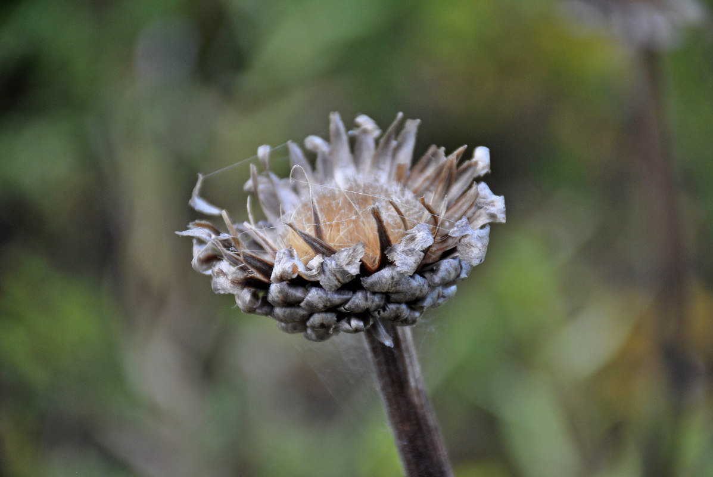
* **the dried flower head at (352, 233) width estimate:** 2.7 centimeters
